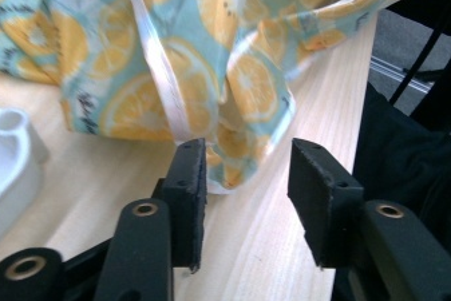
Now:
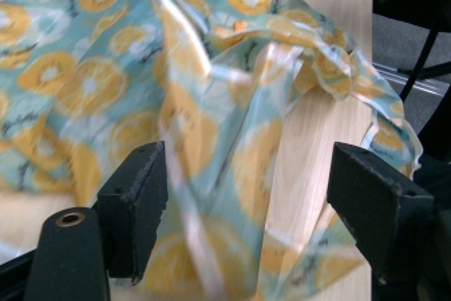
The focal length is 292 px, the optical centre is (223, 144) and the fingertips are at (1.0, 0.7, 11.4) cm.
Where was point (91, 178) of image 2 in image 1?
[80, 54]
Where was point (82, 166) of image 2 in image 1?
[71, 40]
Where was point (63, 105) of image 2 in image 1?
out of view
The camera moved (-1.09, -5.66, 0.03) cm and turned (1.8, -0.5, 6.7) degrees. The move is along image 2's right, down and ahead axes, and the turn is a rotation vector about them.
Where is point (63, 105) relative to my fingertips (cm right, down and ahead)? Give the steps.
In image 1: out of view, so can't triangulate
Estimated depth ≈ 20.2 cm
Right of the camera ≈ -11.2 cm
Down from the camera ≈ -2.8 cm
Offset = (right, down, depth) − fingertips = (-11.2, -2.8, 20.2) − (1.0, 0.7, 11.4) = (-12.2, -3.5, 8.8) cm
Between the fingers? no
